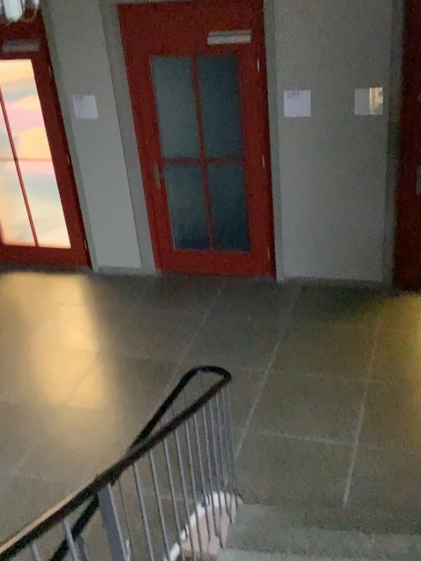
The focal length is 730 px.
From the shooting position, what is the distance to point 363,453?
4568mm

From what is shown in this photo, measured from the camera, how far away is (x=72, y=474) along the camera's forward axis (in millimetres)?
4562

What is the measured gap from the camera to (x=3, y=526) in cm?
425

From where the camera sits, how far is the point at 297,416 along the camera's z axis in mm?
4954

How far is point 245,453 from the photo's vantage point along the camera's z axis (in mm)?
4676

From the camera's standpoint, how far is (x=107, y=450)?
4683 mm

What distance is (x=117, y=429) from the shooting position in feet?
15.9
